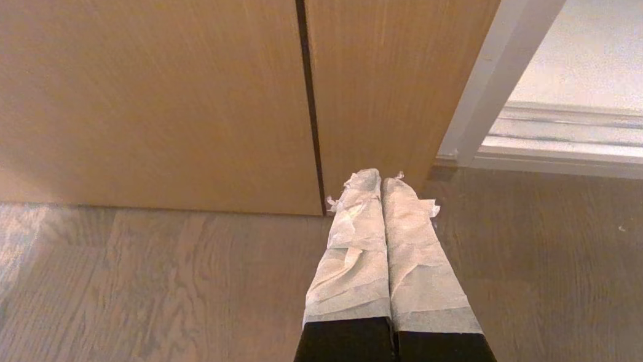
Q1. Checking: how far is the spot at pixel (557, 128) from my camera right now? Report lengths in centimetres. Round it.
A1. 75 cm.

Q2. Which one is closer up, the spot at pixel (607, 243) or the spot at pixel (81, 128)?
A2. The spot at pixel (81, 128).

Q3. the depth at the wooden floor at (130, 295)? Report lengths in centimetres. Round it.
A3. 72 cm.

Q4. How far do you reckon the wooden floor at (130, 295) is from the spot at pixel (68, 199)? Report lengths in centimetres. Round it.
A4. 21 cm.

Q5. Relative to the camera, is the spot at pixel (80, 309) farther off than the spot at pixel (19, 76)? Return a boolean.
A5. True

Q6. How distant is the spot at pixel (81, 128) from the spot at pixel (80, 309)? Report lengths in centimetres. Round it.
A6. 37 cm.

